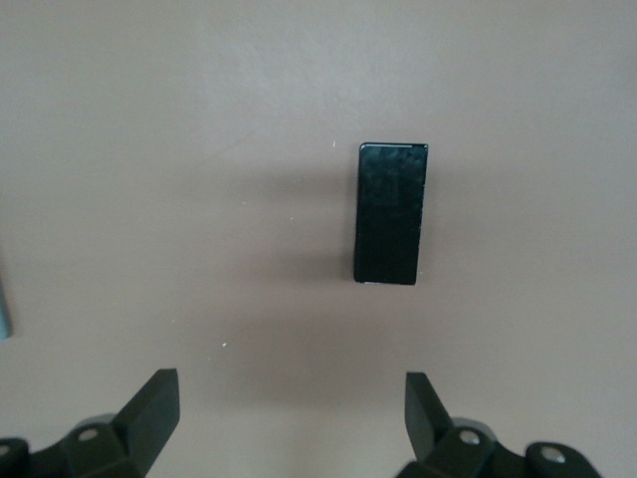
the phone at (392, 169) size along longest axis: 15.7 centimeters
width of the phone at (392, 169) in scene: 6.9 centimeters
